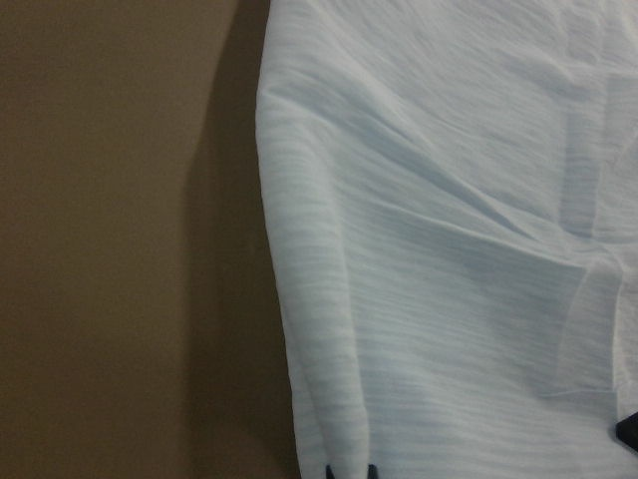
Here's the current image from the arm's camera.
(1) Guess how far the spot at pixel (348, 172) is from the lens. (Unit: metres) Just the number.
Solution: 0.192
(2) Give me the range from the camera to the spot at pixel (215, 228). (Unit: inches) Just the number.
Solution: 6.8
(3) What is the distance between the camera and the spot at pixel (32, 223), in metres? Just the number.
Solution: 0.152
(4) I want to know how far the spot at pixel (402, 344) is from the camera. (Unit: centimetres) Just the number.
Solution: 18.9
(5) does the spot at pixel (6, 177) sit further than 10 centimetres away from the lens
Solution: Yes
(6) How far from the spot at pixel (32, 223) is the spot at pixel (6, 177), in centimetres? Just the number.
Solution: 1.7
